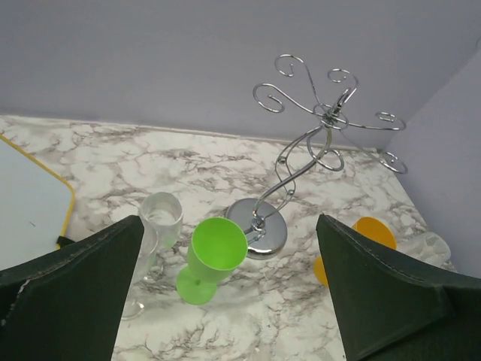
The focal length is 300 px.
Prompt: how far ahead along the gripper direction is the whiteboard at (37, 199)
Response: 7.8 inches.

Prompt: Please report the left/right offset of the whiteboard at (37, 199) from the gripper.
Response: 12.5 inches to the left.

